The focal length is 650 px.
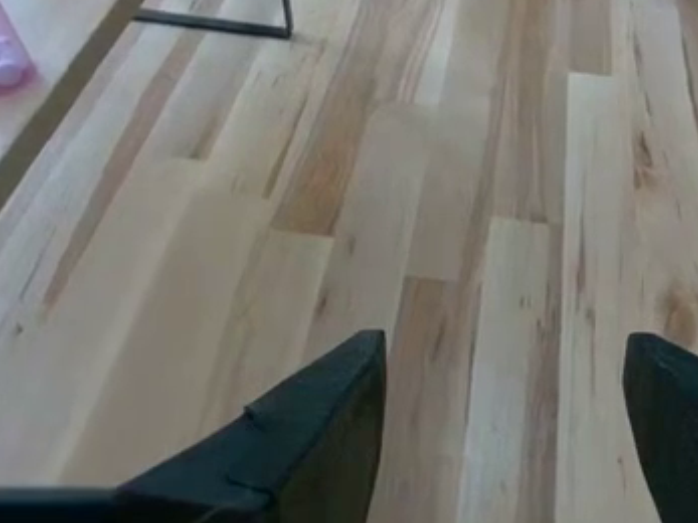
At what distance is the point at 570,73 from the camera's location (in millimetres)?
452

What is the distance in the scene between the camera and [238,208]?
402 mm

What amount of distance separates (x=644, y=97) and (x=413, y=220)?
199 mm

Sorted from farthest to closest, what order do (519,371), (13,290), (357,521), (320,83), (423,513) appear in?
(320,83) → (13,290) → (519,371) → (423,513) → (357,521)

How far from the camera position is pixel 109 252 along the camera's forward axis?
39.0cm

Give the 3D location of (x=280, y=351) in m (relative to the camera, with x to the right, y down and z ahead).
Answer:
(-0.034, 0.046, 0.347)

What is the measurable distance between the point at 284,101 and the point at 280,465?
1.343ft

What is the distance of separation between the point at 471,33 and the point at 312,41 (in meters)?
0.12

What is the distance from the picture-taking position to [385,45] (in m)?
0.48

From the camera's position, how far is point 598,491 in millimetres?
291

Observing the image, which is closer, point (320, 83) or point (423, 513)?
point (423, 513)

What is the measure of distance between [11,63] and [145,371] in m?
0.16

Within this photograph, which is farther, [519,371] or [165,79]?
[165,79]

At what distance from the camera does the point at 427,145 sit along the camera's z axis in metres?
0.42

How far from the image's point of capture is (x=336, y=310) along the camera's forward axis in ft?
1.17

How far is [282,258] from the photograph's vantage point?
379 millimetres

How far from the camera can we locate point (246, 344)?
13.79 inches

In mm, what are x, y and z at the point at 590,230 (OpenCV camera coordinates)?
(144, -19, 373)

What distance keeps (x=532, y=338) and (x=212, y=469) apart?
0.29 m

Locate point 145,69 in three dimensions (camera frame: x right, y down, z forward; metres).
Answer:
(-0.138, -0.133, 0.477)

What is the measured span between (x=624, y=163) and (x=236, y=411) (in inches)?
10.94

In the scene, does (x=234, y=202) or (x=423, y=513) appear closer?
(x=423, y=513)

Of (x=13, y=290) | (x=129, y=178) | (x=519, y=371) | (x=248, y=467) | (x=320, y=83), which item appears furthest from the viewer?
(x=320, y=83)
